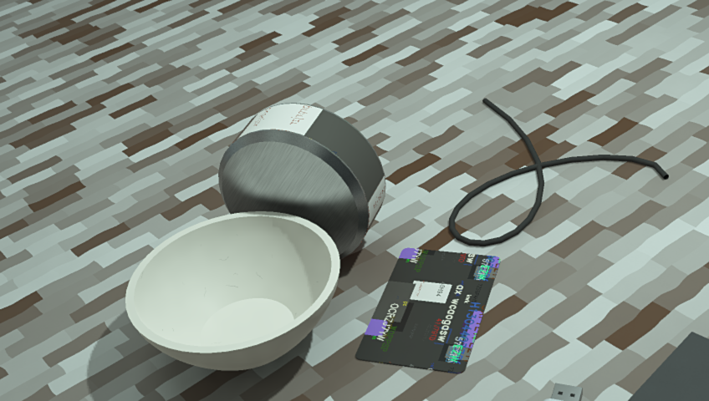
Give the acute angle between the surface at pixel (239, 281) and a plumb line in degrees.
43 degrees

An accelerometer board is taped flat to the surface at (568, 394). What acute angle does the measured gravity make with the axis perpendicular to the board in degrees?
0 degrees

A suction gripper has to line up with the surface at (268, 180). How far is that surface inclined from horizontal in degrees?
90 degrees

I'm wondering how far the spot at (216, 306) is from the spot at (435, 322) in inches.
4 in

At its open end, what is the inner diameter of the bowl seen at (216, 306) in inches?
4 in

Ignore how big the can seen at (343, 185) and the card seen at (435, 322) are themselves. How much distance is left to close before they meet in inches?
1 in

